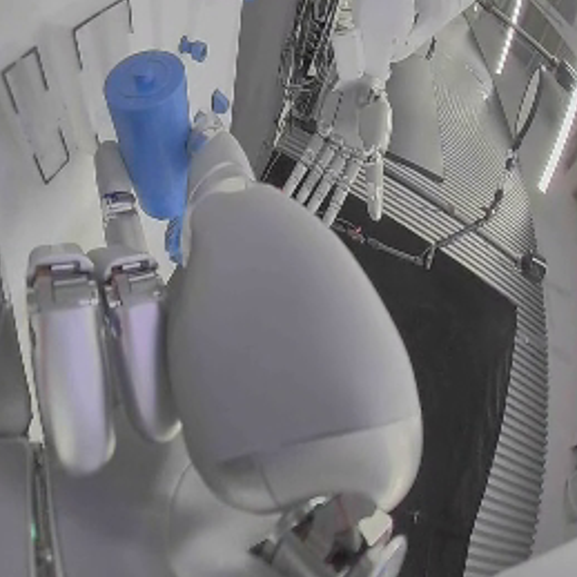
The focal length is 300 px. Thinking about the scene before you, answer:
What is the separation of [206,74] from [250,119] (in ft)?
0.91

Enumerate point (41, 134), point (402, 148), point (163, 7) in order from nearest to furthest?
point (41, 134)
point (163, 7)
point (402, 148)

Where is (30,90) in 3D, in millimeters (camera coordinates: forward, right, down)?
(79, -103, -63)

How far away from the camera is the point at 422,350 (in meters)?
1.15

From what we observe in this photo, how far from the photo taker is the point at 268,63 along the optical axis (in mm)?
487

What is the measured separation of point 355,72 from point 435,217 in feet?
3.20

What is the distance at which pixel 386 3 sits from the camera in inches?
10.56

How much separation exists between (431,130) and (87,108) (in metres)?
0.88

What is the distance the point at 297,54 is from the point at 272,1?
317mm

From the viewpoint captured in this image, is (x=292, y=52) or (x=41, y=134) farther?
(x=292, y=52)

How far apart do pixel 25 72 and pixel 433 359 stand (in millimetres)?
1307

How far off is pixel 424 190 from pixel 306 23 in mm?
656

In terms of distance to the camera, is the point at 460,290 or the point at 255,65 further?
the point at 460,290

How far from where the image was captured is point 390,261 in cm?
119.8

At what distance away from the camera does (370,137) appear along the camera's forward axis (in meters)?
0.35

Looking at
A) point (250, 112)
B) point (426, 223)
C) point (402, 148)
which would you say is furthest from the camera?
point (426, 223)

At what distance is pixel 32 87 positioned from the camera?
79mm

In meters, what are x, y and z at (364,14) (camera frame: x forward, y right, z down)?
(0.287, 0.104, -0.241)

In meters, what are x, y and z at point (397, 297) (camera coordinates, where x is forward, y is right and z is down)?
(1.177, 0.427, 0.038)

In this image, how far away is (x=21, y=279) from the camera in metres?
0.12

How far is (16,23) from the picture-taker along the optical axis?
6.4 cm

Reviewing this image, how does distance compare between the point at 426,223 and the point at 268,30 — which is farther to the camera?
the point at 426,223

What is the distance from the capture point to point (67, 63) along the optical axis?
0.311 ft
